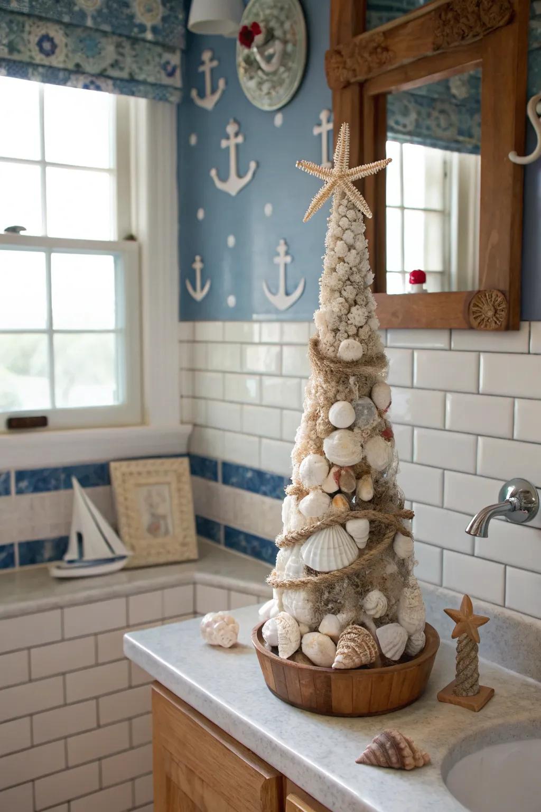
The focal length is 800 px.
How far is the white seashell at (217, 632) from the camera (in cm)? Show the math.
Endpoints: (200, 630), (239, 630)
True size ≈ 7.6 cm
Apparent size = 239 - 200 = 39 px
Distance = focal length * true size / apparent size = 800 * 7.6 / 39 = 155.9 cm
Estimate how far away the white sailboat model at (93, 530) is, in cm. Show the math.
Endpoints: (75, 478), (75, 578)
True size ≈ 30.2 cm
Apparent size = 578 - 478 = 100 px
Distance = focal length * true size / apparent size = 800 * 30.2 / 100 = 241.6 cm
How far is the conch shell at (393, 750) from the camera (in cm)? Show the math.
Endpoints: (360, 754), (430, 763)
True size ≈ 10.2 cm
Apparent size = sqrt((430 - 360)^2 + (763 - 754)^2) = 71 px
Distance = focal length * true size / apparent size = 800 * 10.2 / 71 = 114.9 cm
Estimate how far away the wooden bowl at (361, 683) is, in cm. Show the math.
Endpoints: (252, 641), (440, 641)
True size ≈ 30.3 cm
Apparent size = 440 - 252 = 188 px
Distance = focal length * true size / apparent size = 800 * 30.3 / 188 = 128.9 cm
